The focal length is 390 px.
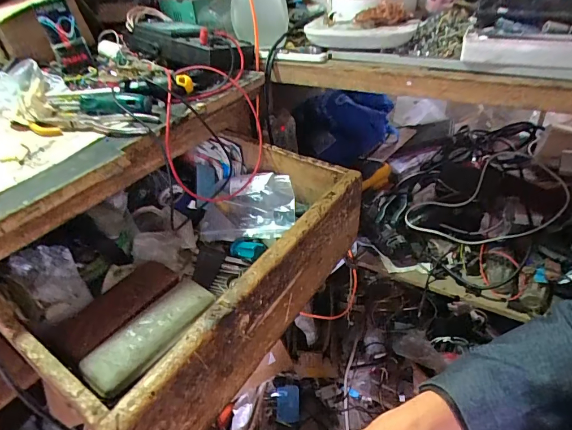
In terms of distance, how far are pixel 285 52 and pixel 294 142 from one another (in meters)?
0.184

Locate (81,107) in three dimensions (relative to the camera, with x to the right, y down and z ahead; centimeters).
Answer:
(-26.3, -13.8, 50.5)

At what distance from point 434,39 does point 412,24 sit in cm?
5.4

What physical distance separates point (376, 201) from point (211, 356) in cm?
56.5

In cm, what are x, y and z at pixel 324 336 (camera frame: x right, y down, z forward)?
(9.7, 30.5, 99.0)

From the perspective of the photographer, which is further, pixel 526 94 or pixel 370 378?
pixel 370 378

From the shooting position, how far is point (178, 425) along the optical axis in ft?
1.151

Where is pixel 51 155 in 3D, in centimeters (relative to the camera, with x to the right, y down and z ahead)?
(-25.6, -6.4, 42.9)

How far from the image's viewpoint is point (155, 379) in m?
0.314

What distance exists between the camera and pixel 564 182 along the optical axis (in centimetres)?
69.2

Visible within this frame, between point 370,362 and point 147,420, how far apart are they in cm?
76.9

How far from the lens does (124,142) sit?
45.2 centimetres

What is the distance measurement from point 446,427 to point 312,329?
65.1cm

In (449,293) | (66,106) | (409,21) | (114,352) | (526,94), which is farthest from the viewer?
(449,293)

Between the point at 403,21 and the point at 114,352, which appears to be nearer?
the point at 114,352

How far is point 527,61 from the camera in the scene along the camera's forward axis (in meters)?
0.465

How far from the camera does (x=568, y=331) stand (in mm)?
328

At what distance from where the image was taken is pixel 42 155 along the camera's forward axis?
0.432 meters

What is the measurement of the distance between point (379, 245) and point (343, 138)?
262mm

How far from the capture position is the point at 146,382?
313mm

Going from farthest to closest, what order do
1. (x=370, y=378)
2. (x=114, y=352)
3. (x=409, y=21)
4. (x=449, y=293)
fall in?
(x=370, y=378), (x=449, y=293), (x=409, y=21), (x=114, y=352)

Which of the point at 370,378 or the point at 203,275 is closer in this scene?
the point at 203,275

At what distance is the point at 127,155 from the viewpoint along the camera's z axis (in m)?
0.435
